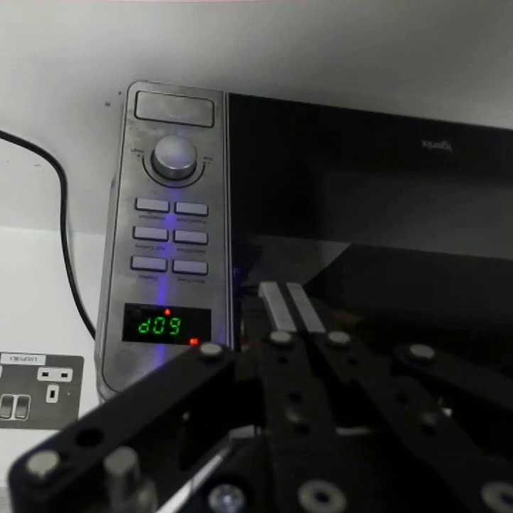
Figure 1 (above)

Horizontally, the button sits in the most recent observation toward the left.
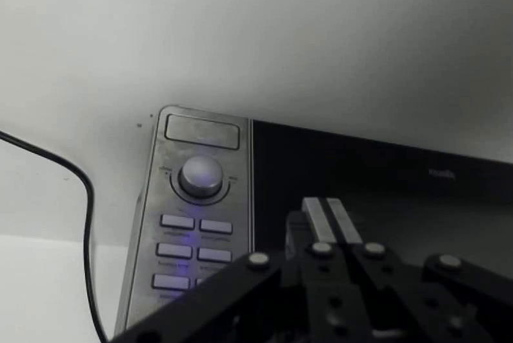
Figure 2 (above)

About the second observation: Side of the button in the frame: left.
